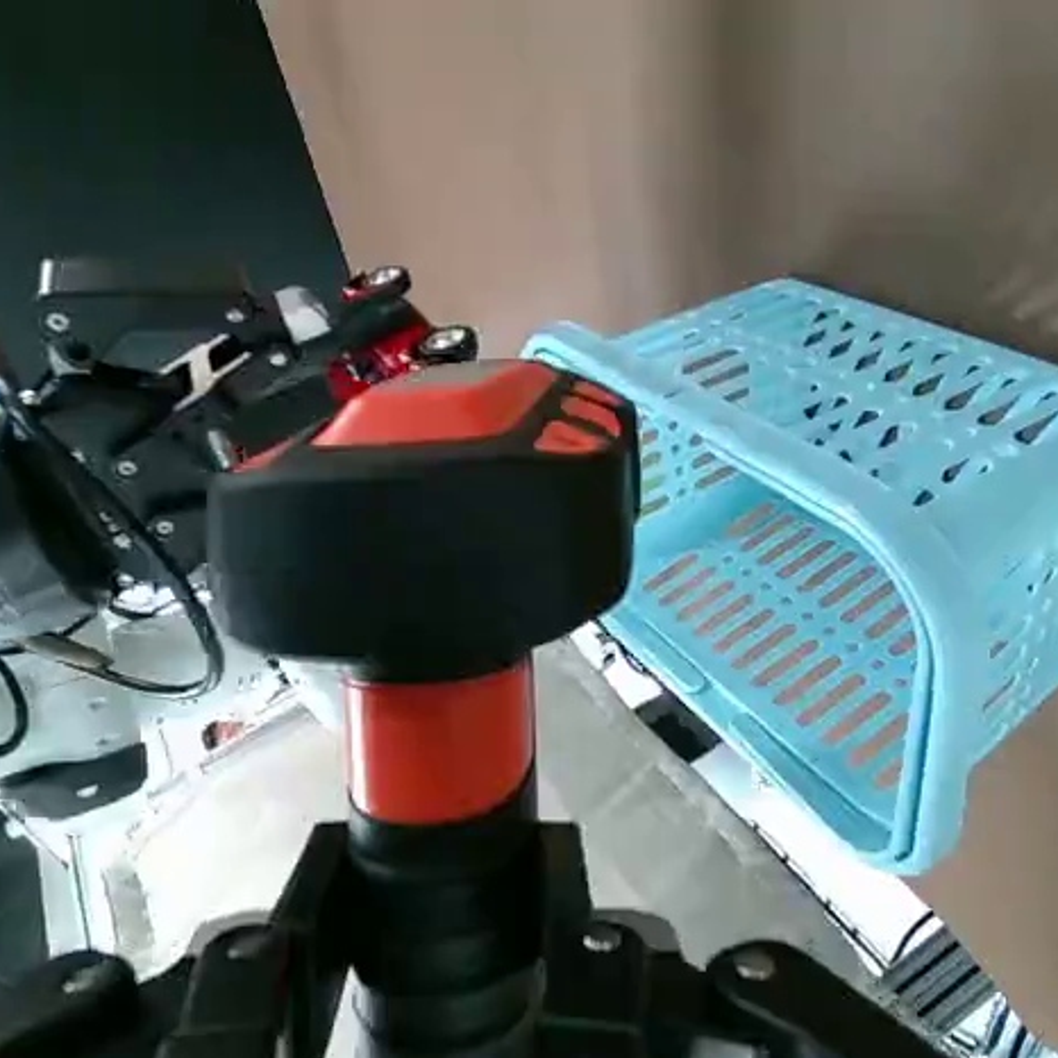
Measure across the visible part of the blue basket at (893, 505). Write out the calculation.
Real span: about 26.7 cm
Edges: (672, 687), (935, 328)
Span in pixels = sqrt((935 - 672)^2 + (687 - 328)^2) = 445 px
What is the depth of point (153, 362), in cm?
24.5
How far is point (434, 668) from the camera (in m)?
0.12
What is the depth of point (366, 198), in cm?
130.5
